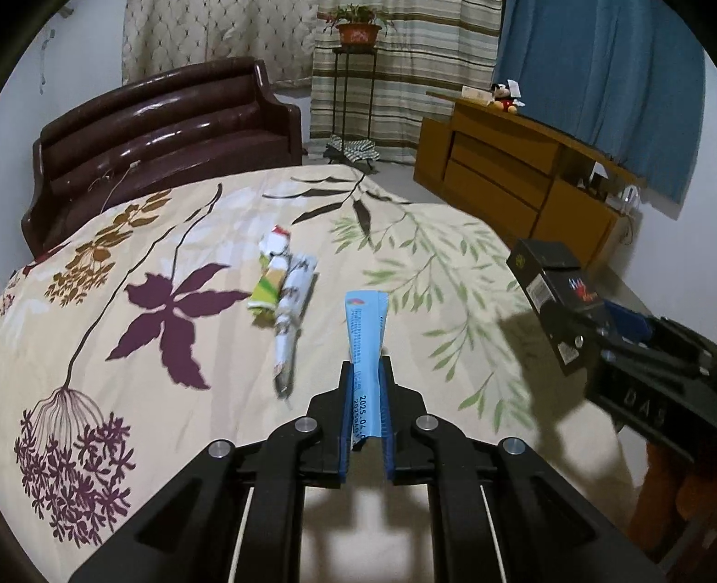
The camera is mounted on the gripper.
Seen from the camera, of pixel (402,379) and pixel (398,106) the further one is pixel (398,106).
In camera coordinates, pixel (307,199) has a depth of 350 millimeters.
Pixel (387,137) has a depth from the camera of 1977 millimeters.
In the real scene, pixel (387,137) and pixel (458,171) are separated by 798 millimeters, point to point.
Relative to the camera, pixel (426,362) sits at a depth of 172 millimeters.
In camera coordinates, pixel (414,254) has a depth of 253 millimeters.
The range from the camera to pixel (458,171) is 1481 millimeters.
